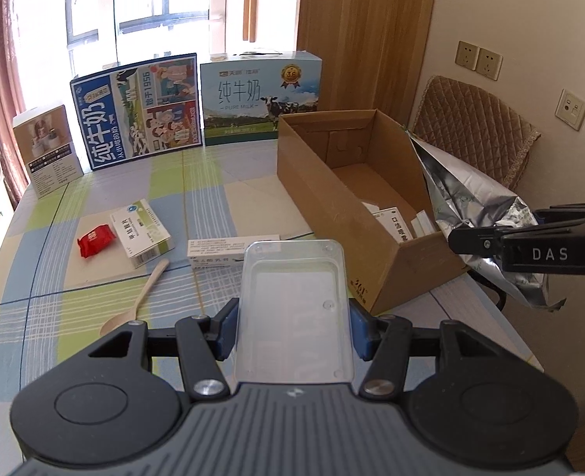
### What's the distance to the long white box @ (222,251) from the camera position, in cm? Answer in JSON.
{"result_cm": 37.0}

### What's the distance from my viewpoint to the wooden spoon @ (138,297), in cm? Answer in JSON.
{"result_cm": 34.6}

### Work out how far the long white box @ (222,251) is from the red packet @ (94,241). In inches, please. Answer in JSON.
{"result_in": 8.5}

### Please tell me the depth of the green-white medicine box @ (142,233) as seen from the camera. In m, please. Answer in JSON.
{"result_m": 0.393}

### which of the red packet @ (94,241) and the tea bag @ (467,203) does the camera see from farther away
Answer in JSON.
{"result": "red packet"}

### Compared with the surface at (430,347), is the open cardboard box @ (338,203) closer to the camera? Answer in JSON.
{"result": false}

